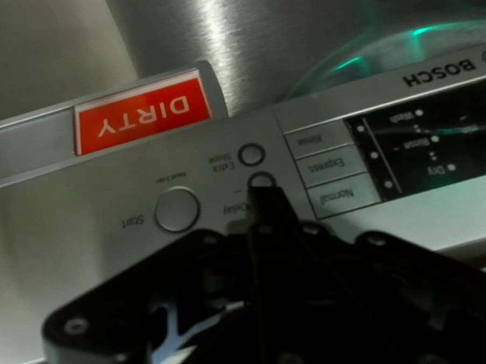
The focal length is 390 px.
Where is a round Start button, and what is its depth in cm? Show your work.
Pixel: (177, 209)
Opposite edges: (154, 210), (199, 210)
Size in pixels = 199 - 154 = 45 px
Real size ≈ 2.2 cm
Depth = focal length * real size / size in pixels = 390 * 2.2 / 45 = 19.1 cm
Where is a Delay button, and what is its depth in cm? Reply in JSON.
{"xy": [262, 179], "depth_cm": 18.3}
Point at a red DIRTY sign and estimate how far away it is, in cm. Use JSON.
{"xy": [144, 111], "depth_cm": 22.9}
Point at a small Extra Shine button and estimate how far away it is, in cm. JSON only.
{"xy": [251, 154], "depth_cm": 19.0}
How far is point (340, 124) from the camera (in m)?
0.190
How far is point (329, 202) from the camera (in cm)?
17.4
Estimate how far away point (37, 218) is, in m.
0.198
